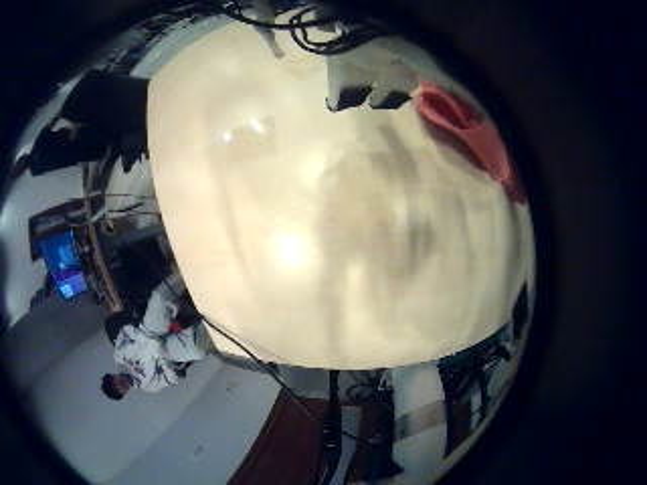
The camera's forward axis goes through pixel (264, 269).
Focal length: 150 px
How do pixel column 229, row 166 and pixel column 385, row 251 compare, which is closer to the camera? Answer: pixel column 385, row 251
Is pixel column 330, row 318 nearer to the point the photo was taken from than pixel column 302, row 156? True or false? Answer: false
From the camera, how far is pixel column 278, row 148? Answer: Roughly 0.134 metres.
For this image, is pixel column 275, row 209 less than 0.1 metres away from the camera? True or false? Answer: false
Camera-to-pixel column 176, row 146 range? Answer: 0.180 metres, roughly.
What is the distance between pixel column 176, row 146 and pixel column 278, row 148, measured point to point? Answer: Around 0.180 metres, point to point.
